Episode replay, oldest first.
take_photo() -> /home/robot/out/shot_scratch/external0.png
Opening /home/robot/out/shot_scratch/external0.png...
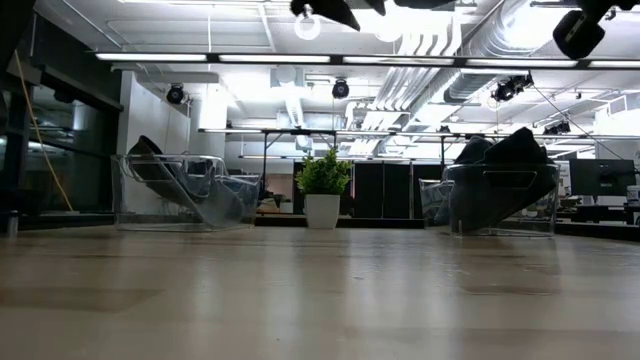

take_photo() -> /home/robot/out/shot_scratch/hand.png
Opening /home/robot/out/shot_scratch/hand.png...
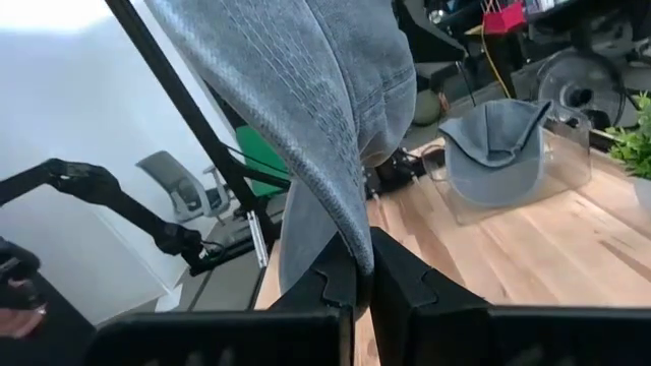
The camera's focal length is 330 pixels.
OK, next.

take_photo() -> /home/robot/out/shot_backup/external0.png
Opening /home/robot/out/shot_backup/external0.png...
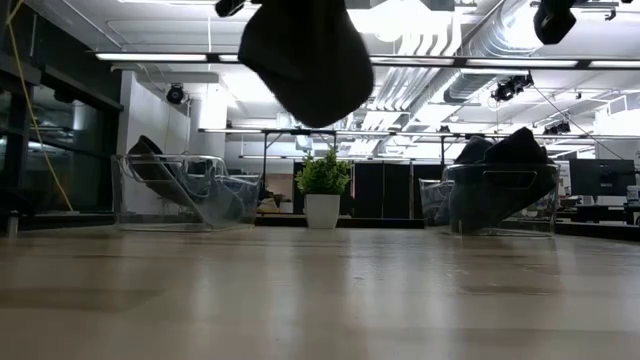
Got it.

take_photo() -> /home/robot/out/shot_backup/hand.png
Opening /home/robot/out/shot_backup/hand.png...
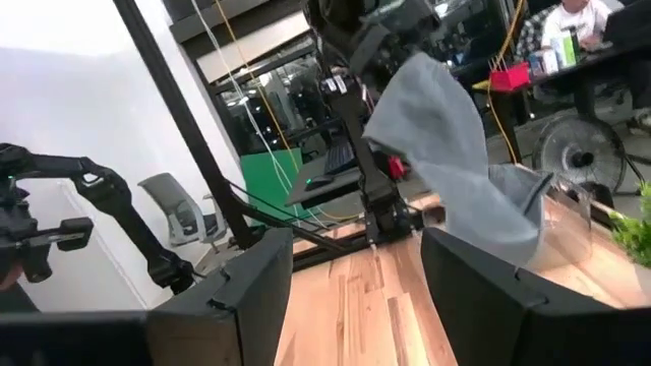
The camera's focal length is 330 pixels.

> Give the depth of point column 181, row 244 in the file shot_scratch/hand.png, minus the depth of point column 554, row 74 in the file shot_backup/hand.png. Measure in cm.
-132.4 cm.
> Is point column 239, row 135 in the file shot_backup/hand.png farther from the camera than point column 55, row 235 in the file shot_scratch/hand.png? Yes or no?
Yes.
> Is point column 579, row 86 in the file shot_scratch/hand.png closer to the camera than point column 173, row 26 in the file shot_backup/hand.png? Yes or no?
Yes.
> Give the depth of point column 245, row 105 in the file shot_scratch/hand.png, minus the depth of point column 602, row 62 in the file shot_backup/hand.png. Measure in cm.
-238.4 cm.
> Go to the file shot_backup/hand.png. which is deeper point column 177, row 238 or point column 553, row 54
Point column 177, row 238.
